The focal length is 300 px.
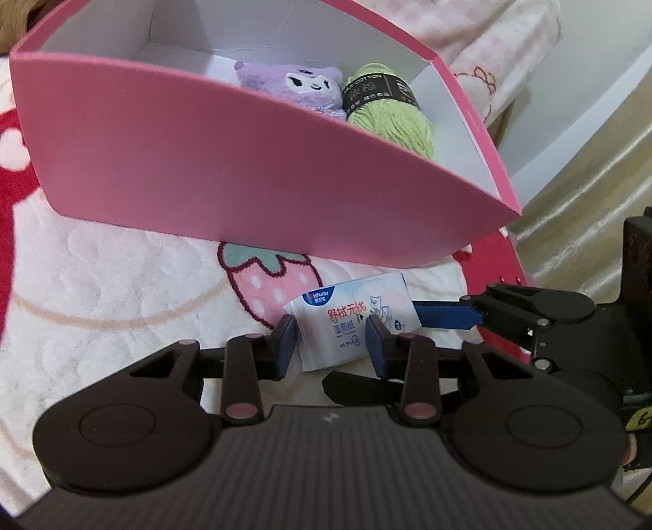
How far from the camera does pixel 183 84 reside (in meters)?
0.077

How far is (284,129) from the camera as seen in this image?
10.3 cm

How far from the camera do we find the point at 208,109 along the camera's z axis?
0.292 feet

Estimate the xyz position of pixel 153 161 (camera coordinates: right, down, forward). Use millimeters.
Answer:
(-71, -39, 106)

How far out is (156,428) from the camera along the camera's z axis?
4.8 cm

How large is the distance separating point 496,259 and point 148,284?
35.7 cm

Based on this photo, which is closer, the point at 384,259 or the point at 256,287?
the point at 256,287

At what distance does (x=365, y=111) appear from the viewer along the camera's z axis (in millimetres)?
232

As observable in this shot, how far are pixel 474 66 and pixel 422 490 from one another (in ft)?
1.356

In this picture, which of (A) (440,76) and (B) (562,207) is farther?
(B) (562,207)

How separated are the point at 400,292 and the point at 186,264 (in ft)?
0.426

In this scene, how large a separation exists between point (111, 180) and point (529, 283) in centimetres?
46.6

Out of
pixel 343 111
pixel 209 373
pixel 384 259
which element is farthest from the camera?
pixel 343 111

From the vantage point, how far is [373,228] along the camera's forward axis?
0.180 m

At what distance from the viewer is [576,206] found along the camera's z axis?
513 millimetres

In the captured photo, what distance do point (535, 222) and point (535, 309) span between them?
0.571m

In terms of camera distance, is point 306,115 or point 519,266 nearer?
point 306,115

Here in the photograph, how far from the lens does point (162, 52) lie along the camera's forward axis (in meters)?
0.204

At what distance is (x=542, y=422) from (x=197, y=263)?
0.168 meters

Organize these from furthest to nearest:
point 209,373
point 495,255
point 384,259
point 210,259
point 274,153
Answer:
point 495,255 > point 384,259 > point 210,259 > point 274,153 > point 209,373

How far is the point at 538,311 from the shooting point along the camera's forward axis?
148 mm

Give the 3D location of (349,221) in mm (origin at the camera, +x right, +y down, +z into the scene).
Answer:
(11, -20, 170)

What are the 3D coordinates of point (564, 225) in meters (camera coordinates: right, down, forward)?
(0.532, -0.074, 0.543)
